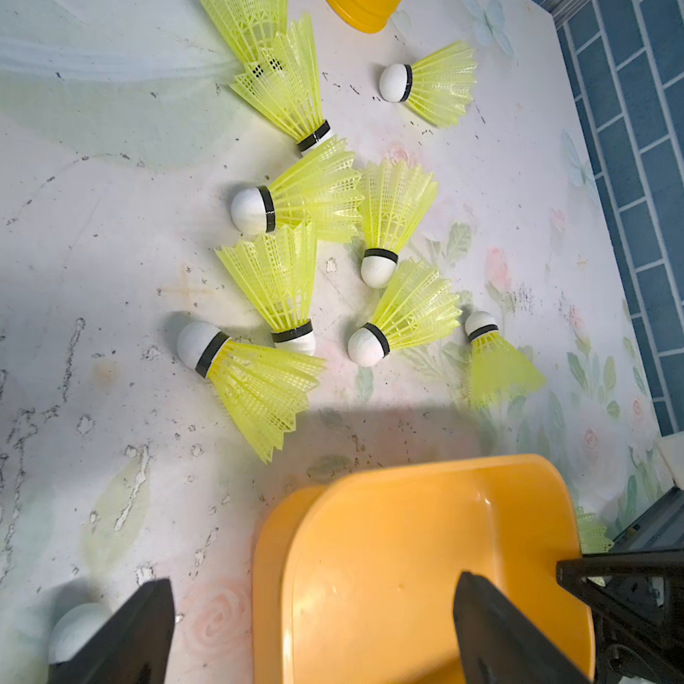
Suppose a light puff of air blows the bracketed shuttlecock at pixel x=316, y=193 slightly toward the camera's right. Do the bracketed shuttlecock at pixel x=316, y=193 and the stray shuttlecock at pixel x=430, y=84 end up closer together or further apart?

Closer together

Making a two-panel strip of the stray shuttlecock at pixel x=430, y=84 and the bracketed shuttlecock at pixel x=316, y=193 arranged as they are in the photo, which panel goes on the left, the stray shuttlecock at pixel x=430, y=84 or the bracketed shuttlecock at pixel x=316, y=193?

The bracketed shuttlecock

